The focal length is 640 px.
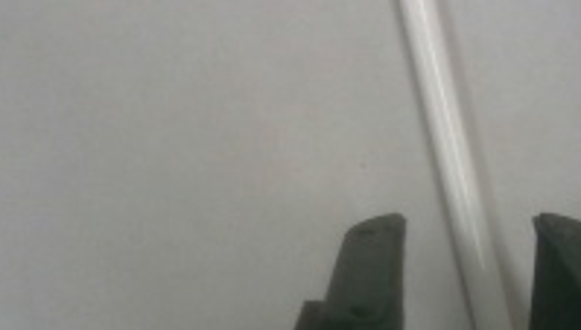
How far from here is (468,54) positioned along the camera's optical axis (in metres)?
0.129

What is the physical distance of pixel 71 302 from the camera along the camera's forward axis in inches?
5.29

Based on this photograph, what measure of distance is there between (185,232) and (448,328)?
0.056m

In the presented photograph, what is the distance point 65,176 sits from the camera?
0.462 feet

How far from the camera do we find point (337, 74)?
134 millimetres

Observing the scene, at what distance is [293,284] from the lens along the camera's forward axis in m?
0.126

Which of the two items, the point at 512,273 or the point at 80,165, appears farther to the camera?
the point at 80,165

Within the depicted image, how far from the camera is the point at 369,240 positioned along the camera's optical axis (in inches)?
3.59

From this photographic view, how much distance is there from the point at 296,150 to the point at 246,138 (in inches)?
0.42

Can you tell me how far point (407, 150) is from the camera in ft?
0.418

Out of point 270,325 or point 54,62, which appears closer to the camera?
point 270,325

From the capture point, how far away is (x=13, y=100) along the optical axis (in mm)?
147

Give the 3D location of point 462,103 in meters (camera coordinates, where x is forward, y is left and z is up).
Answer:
(0.127, -0.035, 0.013)

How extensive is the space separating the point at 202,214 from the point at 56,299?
3.3 cm

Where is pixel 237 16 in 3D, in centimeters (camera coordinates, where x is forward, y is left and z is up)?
(14.2, 1.0, 3.1)
